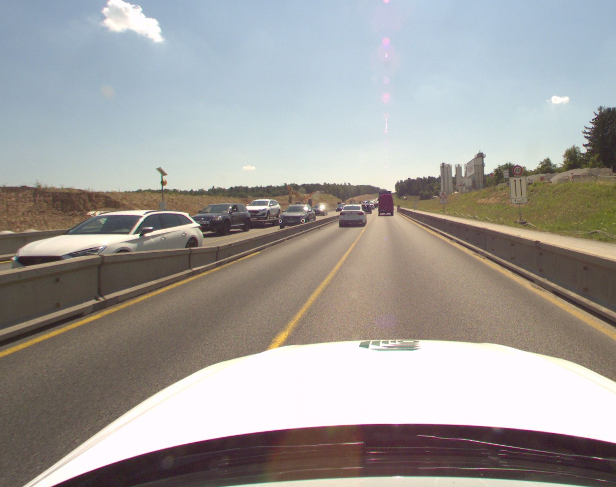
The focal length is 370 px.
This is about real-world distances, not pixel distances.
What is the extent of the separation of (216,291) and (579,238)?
14.9 metres

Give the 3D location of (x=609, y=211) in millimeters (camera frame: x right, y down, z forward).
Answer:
(18799, -1761, 19628)

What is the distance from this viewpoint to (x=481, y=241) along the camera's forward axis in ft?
33.2

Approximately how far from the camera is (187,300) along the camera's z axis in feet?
21.8

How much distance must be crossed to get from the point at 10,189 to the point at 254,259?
59.7 metres

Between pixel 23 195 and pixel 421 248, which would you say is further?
pixel 23 195

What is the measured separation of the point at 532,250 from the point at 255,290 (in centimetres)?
529

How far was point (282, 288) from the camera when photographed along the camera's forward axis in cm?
697

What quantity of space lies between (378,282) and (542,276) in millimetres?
3035

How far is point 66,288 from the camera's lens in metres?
5.95

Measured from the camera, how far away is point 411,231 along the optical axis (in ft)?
62.7

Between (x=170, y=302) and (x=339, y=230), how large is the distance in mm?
16027

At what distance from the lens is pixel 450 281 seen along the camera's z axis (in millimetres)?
6760

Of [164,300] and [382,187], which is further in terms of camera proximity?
[382,187]

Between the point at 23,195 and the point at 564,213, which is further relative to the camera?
the point at 23,195

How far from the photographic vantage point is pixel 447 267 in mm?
8255

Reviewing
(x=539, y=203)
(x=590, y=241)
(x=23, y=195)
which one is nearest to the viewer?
(x=590, y=241)

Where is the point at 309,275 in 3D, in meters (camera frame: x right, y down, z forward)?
(0.10, 0.66, 8.21)

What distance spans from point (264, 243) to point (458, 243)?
7.07 metres

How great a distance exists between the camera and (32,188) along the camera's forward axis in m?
58.6

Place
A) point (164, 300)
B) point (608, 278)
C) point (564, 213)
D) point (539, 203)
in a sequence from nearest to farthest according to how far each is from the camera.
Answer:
point (608, 278) < point (164, 300) < point (564, 213) < point (539, 203)

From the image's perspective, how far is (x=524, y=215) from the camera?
96.2 ft

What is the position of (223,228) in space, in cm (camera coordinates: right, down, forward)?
(-419, -87, 2067)
